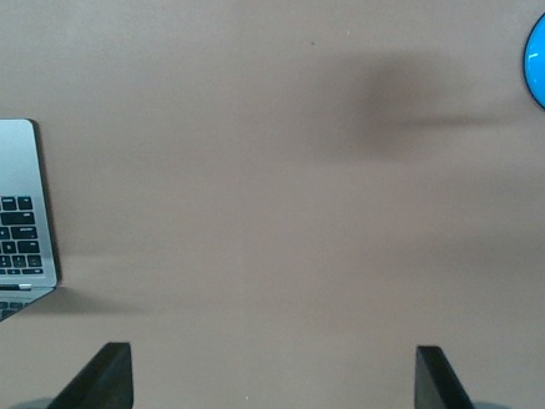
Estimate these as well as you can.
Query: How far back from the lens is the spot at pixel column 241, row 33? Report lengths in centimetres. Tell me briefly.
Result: Approximately 53.5 cm.
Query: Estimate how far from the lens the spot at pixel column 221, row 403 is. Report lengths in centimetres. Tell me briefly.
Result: I'd say 66.6 cm.
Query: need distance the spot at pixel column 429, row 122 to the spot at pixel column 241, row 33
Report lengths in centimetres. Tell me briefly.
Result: Just about 23.9 cm.
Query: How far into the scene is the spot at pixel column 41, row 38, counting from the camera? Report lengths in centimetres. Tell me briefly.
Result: Roughly 55.2 cm.
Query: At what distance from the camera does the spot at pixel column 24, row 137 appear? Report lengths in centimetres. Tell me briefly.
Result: Somewhere near 57.8 cm.
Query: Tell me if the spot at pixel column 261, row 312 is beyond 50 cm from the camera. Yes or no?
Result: Yes
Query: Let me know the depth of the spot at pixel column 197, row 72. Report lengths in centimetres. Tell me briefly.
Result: The depth is 55.0 cm.
